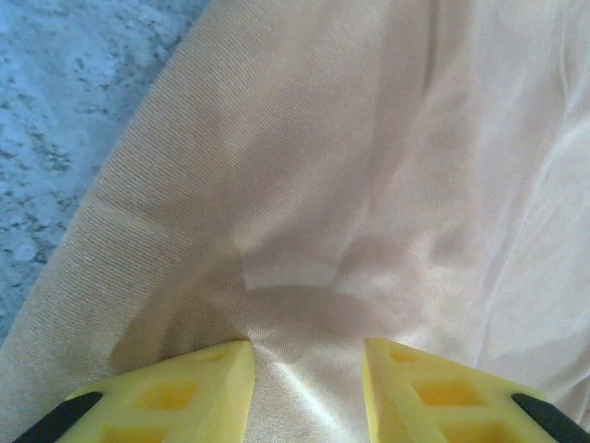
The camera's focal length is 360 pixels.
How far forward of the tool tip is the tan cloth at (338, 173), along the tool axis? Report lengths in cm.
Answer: 1.7 centimeters
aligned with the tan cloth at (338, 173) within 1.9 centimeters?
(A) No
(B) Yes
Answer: (A)
